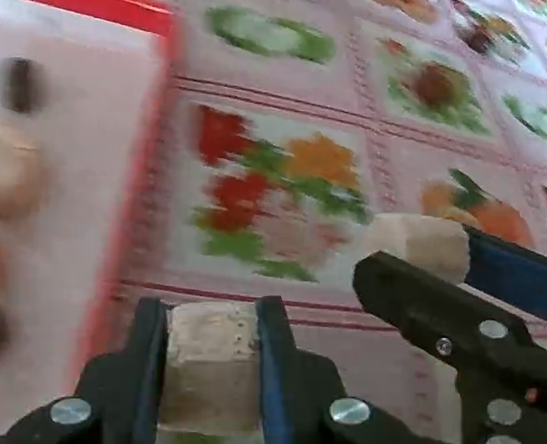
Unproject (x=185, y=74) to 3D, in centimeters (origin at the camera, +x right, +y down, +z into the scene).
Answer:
(-4.6, -7.8, 26.3)

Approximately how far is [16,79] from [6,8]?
0.239 ft

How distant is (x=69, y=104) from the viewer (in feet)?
0.73

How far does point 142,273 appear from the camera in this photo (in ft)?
0.63

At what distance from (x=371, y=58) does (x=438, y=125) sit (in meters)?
0.06

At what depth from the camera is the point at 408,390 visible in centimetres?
20.5

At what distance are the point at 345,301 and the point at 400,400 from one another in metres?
0.05

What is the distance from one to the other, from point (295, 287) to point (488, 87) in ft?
0.88

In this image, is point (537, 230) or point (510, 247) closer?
point (510, 247)

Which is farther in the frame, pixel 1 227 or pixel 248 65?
pixel 248 65

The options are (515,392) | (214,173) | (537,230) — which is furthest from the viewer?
(537,230)

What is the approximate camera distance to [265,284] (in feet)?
0.69

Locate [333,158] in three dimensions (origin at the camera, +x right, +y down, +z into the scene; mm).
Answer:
(31, -33, 265)

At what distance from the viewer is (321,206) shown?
24.4 centimetres

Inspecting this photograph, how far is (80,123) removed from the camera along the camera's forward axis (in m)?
0.22

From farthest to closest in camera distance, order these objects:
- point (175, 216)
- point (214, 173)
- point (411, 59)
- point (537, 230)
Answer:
point (411, 59) → point (537, 230) → point (214, 173) → point (175, 216)

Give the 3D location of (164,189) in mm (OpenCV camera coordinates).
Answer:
(-47, -14, 218)

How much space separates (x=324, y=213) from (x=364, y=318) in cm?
5.4

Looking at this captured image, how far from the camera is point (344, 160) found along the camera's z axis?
10.56 inches

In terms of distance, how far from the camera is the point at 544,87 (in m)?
0.42

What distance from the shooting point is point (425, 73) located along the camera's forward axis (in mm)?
342

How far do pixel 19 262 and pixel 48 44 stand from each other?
0.426 feet

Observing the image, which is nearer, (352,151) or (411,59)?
(352,151)
